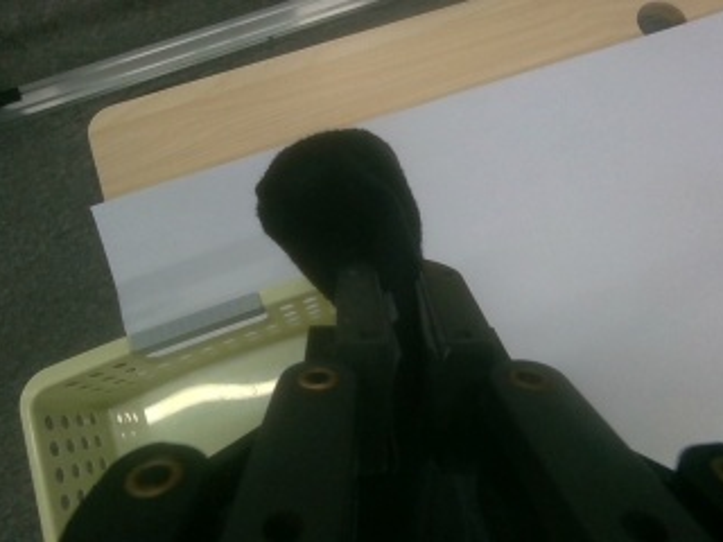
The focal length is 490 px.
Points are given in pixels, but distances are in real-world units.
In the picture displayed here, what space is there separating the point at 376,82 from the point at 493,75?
110 millimetres

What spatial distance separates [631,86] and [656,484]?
18.74 inches

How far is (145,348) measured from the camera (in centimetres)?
28.4

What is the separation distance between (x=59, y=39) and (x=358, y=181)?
148.4 centimetres

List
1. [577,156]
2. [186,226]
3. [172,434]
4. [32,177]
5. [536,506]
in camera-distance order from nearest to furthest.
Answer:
[536,506] < [172,434] < [186,226] < [577,156] < [32,177]

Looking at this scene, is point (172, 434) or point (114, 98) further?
point (114, 98)

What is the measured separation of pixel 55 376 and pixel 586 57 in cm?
48.4

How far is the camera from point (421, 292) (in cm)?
9.7

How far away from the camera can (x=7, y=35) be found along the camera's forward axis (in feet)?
4.044

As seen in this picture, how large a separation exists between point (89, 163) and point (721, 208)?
122.4 cm

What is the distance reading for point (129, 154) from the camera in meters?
0.422

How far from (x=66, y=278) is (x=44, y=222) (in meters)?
0.152

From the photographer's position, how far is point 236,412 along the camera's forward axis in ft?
1.156

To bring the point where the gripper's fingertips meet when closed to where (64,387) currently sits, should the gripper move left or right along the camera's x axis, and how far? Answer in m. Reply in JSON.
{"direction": "left", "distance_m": 0.182}

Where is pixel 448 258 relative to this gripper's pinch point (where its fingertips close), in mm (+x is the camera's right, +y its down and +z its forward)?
(62, -17, 276)

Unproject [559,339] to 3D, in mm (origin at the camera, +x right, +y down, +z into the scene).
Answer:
(150, 53, 377)

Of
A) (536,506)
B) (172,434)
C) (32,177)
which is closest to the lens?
(536,506)

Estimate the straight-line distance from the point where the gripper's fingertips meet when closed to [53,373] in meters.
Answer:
0.250

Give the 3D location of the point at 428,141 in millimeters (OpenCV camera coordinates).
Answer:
(56, -110, 415)

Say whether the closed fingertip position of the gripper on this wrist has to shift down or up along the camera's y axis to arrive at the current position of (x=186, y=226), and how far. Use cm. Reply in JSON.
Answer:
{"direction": "up", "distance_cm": 4.3}

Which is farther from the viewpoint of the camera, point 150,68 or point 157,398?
point 150,68

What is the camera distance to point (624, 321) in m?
0.383

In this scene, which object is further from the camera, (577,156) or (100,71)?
(100,71)

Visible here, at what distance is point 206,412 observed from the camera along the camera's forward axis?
35.1cm

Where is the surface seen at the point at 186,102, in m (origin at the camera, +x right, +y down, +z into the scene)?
(-0.159, -0.153, 0.439)

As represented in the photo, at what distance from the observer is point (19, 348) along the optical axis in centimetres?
103.7

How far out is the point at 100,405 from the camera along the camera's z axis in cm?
33.5
